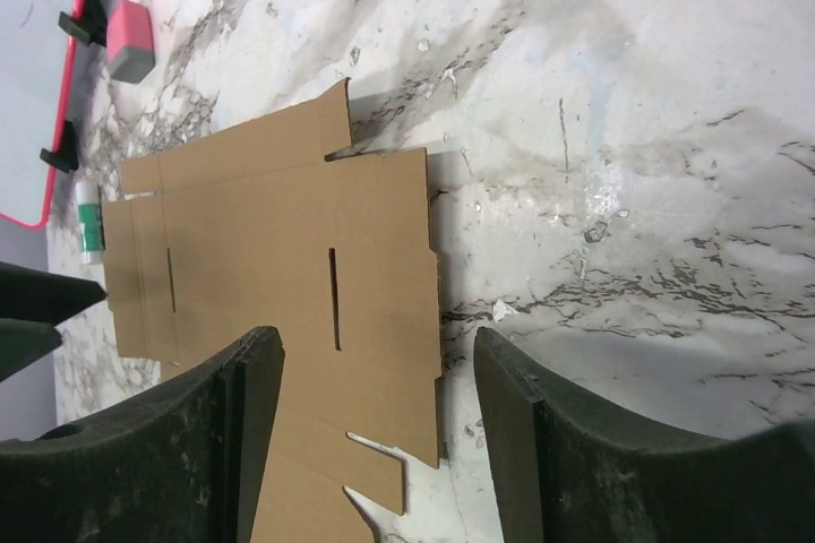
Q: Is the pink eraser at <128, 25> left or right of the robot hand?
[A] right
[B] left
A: B
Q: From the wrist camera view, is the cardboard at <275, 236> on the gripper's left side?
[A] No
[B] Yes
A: B
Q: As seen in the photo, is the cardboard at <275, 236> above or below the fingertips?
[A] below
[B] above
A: B
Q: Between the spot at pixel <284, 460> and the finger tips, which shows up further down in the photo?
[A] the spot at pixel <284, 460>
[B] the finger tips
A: A
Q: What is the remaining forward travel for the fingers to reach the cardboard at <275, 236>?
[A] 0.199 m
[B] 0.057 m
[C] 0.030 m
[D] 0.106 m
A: D
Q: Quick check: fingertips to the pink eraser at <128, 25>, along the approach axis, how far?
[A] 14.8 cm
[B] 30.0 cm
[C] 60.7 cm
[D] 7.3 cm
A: B
